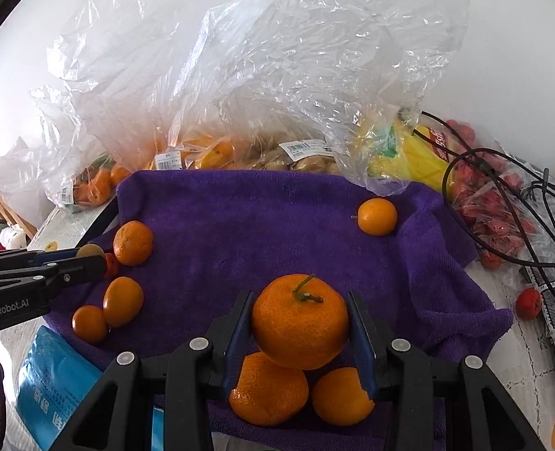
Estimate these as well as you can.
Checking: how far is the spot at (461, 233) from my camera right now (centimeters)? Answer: Looks like 16.1 cm.
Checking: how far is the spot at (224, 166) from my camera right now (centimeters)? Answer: Looks like 25.8 cm.
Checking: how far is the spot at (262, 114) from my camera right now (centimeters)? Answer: Looks like 22.1 cm.
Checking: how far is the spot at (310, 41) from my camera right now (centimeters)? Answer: Looks like 10.8 cm.
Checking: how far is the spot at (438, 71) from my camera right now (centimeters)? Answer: Looks like 12.6 cm.
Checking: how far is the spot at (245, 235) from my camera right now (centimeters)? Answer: Looks like 22.6 cm.
